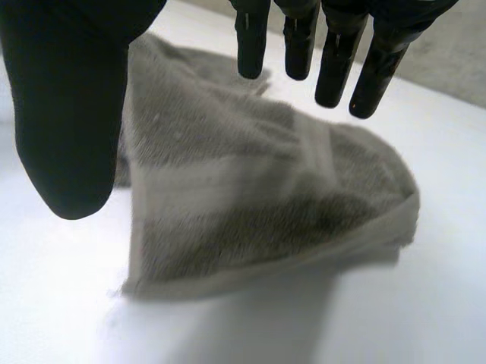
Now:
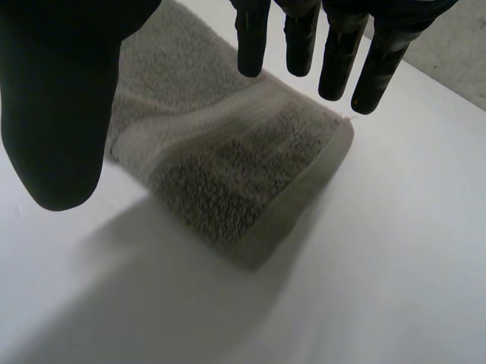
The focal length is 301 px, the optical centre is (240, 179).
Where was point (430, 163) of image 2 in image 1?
out of view
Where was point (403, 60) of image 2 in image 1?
[471, 103]
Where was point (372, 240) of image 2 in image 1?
out of view
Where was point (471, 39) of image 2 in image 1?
out of view
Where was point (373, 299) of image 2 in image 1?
out of view
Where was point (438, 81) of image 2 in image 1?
out of view
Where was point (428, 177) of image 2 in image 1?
out of view
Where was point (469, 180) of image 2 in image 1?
out of view
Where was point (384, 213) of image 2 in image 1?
out of view
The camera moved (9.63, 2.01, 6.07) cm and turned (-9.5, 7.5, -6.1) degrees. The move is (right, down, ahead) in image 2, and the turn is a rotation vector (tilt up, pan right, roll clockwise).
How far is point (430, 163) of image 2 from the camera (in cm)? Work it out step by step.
Match in image 1: out of view, so can't triangulate
Estimated depth ≈ 39.0 cm
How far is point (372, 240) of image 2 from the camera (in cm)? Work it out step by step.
Match in image 1: out of view, so can't triangulate
Estimated depth ≈ 29.5 cm
